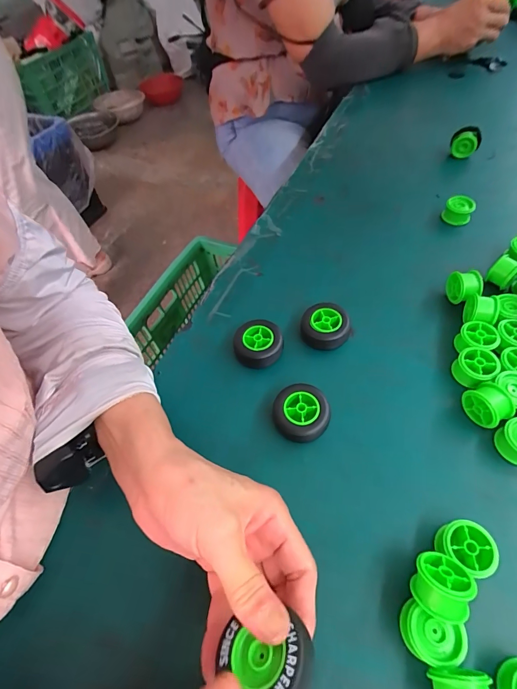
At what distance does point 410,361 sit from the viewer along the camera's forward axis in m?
0.364

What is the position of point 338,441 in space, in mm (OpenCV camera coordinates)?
(72, 87, 312)

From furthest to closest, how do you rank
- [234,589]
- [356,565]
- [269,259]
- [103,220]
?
[103,220] > [269,259] > [356,565] > [234,589]

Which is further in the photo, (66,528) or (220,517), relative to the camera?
(66,528)

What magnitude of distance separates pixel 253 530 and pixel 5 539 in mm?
179

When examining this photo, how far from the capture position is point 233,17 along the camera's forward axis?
2.398 feet

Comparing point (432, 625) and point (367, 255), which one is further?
point (367, 255)

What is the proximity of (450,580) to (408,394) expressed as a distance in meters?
0.160

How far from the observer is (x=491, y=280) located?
384mm

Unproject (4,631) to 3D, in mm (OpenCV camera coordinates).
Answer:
(-173, 196, 237)

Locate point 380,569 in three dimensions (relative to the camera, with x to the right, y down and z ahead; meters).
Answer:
(0.087, 0.160, 0.247)

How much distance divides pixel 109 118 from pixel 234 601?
2.645 meters

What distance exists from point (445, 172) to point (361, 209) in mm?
173

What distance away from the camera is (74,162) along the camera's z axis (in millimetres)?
1493

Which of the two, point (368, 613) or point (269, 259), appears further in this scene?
point (269, 259)

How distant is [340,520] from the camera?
27.1cm

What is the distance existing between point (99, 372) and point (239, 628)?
19.1 centimetres

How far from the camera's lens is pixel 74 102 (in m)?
2.109

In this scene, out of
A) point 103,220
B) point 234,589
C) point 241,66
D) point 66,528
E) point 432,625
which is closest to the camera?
point 234,589

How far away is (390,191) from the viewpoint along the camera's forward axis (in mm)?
541

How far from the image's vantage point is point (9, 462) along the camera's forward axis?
22.4 centimetres

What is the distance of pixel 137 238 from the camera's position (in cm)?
182.0

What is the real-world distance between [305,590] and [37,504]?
0.702ft
